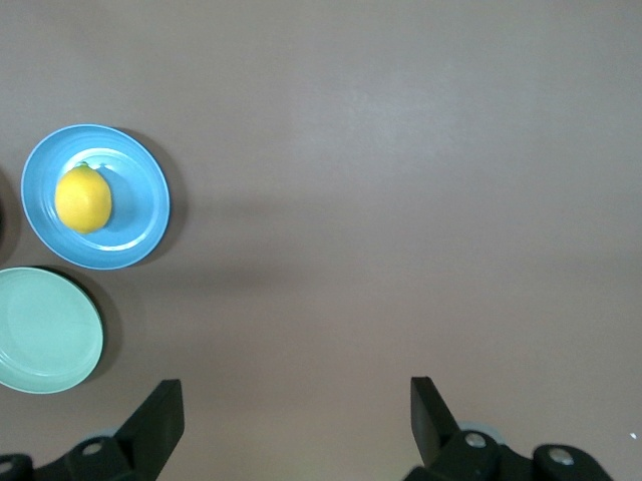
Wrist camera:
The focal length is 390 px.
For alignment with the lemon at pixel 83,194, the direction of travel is left.
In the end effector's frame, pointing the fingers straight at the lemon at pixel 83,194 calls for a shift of 29 cm left and 8 cm up.
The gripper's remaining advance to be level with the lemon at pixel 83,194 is 33 cm.
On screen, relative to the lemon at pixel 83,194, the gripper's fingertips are lower.
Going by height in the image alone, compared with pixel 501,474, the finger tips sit higher.
